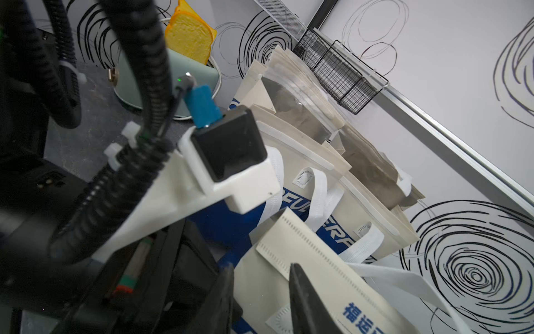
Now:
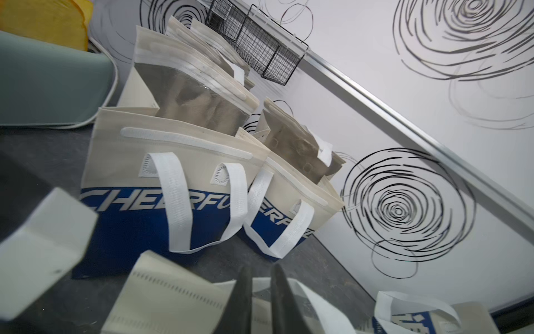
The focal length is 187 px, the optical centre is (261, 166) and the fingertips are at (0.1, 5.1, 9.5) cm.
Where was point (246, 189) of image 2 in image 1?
[325, 195]
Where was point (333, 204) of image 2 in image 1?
[405, 235]
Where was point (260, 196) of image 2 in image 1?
[330, 208]
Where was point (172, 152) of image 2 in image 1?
[276, 147]
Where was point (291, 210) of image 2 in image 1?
[356, 231]
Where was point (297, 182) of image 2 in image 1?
[368, 204]
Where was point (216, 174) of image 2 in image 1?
[299, 176]
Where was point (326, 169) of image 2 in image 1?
[397, 200]
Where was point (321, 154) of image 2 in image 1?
[400, 183]
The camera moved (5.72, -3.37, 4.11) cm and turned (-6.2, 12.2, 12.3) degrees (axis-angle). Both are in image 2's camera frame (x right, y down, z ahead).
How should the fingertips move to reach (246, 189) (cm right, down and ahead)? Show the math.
Match in image 1: (325, 195)
Lens distortion: small
Without the rotation = (325, 195) rotated by (6.2, -12.2, -12.3) degrees = (285, 164)
Parallax in x = 285 − 246 = 39 px
Pixels from centre = 285 − 261 = 24 px
Depth = (focal length × move right − pixels from centre × move ahead) / parallax = (187 × 5.72 − 24 × 4.11) / 39 = (1069.64 − 98.64) / 39 = 971 / 39 = 24.9 cm
Right of the camera ≈ -2.1 cm
Down from the camera ≈ 2.9 cm
From the fingertips = (right, down, depth) − fingertips = (-2.1, 2.9, 24.9) − (0.1, 5.1, 9.5) = (-2.2, -2.2, 15.4) cm
Would the fingertips close on that exact spot? no
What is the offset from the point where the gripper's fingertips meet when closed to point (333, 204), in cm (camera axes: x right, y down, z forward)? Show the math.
Match in image 1: (405, 235)
Lens distortion: small
Without the rotation = (405, 235) rotated by (6.2, -12.2, -12.3) degrees = (355, 183)
Parallax in x = 355 − 333 = 22 px
Pixels from centre = 355 − 261 = 94 px
Depth = (focal length × move right − pixels from centre × move ahead) / parallax = (187 × 5.72 − 94 × 4.11) / 22 = (1069.64 − 386.34) / 22 = 683.3 / 22 = 31.1 cm
Right of the camera ≈ 11.9 cm
Down from the camera ≈ 5.9 cm
From the fingertips = (right, down, depth) − fingertips = (11.9, 5.9, 31.1) − (0.1, 5.1, 9.5) = (11.8, 0.8, 21.6) cm
Would the fingertips close on that exact spot? no
